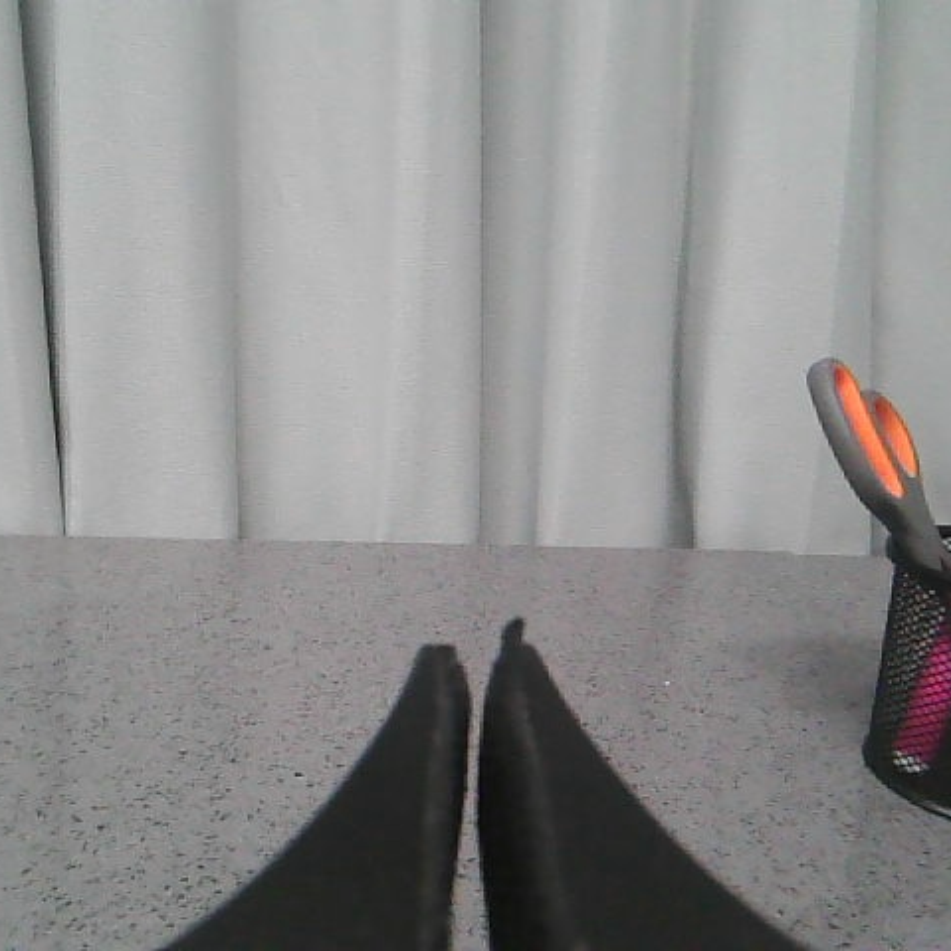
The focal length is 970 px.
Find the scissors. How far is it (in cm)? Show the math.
Location: (864, 426)
Edge pixels: (834, 360), (928, 567)
Apparent size = √((928 − 834)² + (567 − 360)²) = 227 px
Real size ≈ 9.3 cm
Distance from the camera = focal length × real size ÷ apparent size = 970 × 9.3 ÷ 227 = 39.7 cm
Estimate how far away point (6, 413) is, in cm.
59.1
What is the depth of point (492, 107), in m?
0.615
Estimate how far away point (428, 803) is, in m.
0.078
